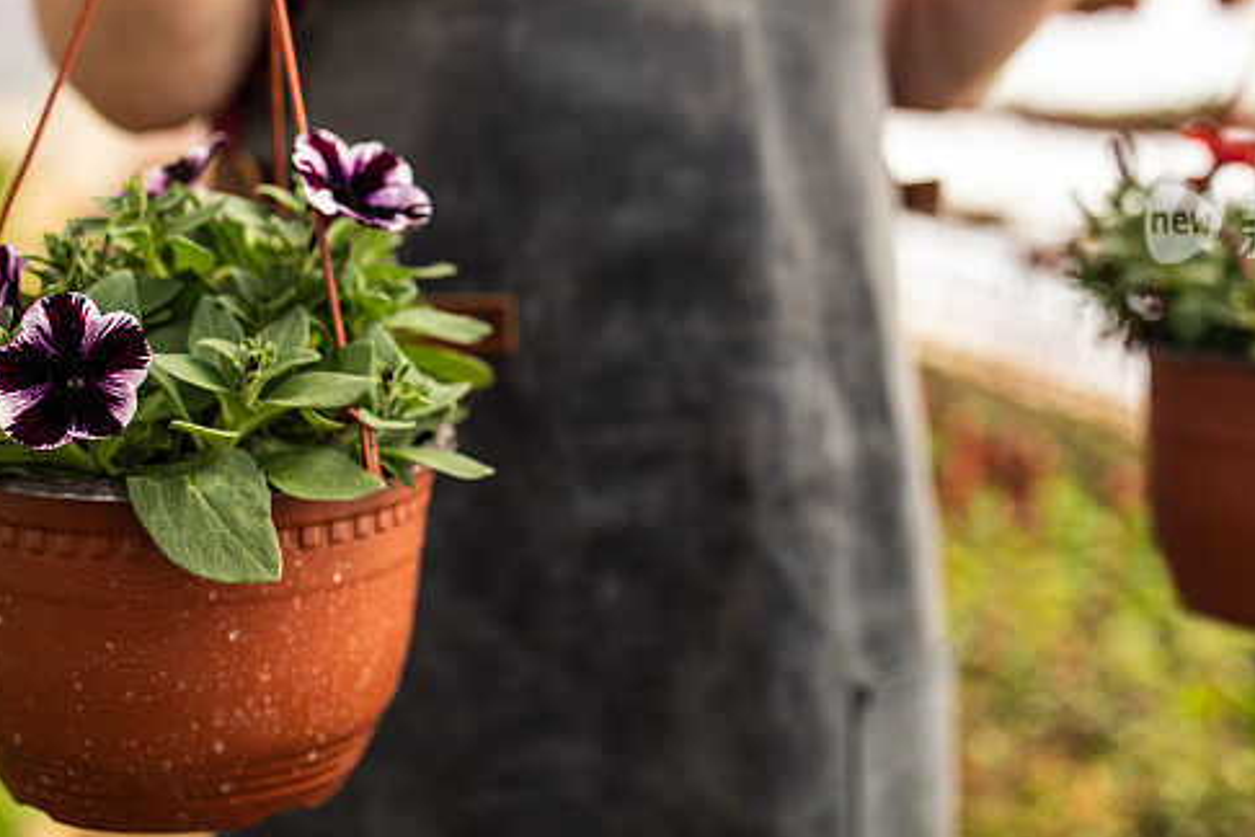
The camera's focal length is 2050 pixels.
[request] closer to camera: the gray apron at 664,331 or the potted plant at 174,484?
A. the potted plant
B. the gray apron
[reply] A
